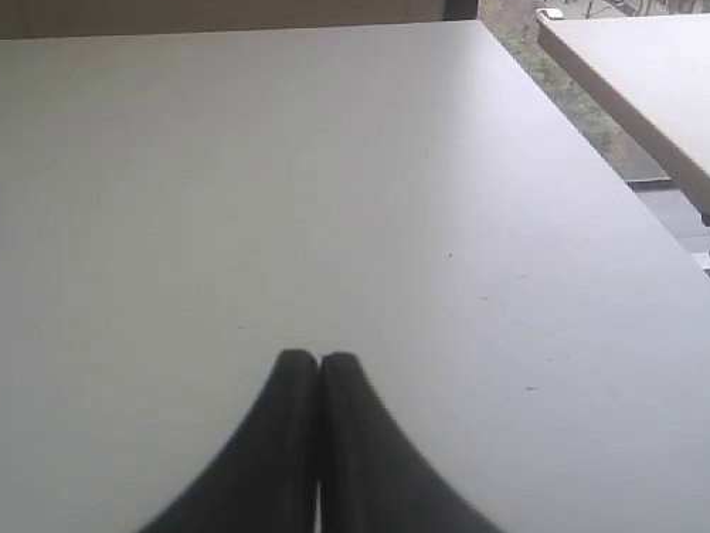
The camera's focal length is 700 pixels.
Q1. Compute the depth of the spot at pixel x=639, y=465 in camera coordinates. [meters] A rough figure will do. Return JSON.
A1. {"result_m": 0.30}

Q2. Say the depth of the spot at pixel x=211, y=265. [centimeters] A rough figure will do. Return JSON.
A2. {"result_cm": 40}

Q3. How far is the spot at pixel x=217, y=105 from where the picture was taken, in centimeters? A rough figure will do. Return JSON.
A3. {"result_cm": 56}

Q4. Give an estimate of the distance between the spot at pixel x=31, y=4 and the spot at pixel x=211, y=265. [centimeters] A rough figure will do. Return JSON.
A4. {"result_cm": 49}

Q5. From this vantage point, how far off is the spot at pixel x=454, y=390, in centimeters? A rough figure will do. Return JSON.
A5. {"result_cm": 33}

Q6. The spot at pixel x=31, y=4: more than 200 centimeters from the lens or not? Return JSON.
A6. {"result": false}

